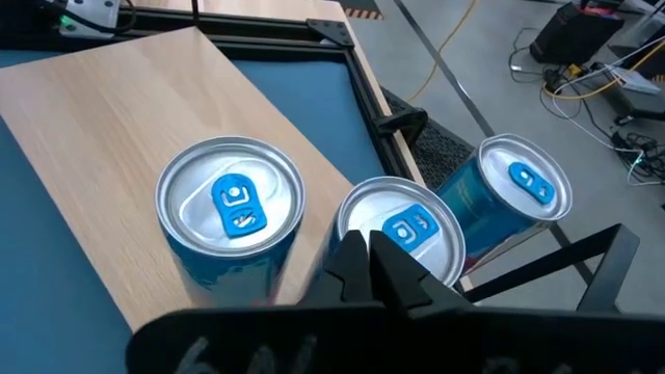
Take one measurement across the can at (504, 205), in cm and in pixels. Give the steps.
True span ≈ 5.0 cm
Endpoints: (474, 153), (524, 239)
Span in pixels = sqrt((524 - 474)^2 + (239 - 153)^2) = 99 px
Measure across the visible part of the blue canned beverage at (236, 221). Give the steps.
True span ≈ 4.8 cm
Endpoints: (160, 221), (299, 221)
Span in pixels = 299 - 160 = 139 px
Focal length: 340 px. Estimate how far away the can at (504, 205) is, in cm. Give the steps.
Distance = focal length * true span / span in pixels = 340 * 5.0 / 99 = 17.2 cm
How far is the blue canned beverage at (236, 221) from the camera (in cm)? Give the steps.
Distance = focal length * true span / span in pixels = 340 * 4.8 / 139 = 11.7 cm
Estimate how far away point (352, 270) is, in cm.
7.6
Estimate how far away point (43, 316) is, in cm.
23.0
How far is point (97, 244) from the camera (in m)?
0.226
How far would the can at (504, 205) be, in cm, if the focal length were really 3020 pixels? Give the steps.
Distance = focal length * true span / span in pixels = 3020 * 5.0 / 99 = 152.5 cm
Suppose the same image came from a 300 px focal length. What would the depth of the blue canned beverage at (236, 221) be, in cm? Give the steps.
Distance = focal length * true span / span in pixels = 300 * 4.8 / 139 = 10.4 cm
